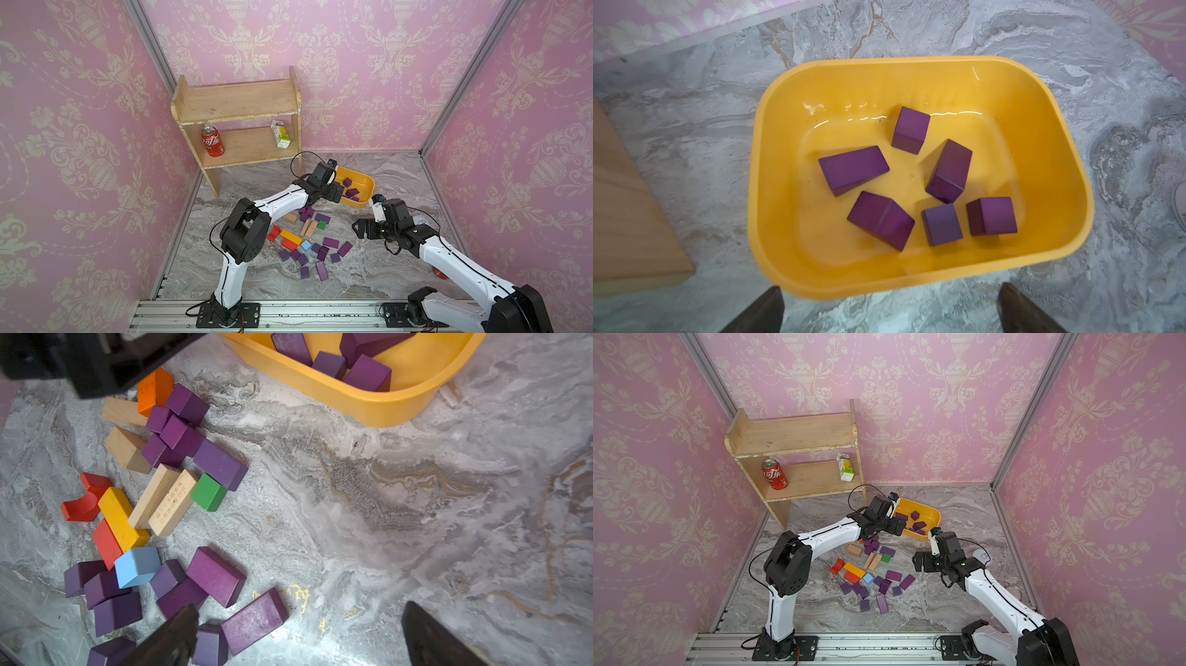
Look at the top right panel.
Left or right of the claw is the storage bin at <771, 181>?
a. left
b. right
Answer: a
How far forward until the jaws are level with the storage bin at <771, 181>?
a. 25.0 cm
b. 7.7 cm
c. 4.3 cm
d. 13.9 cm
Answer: b
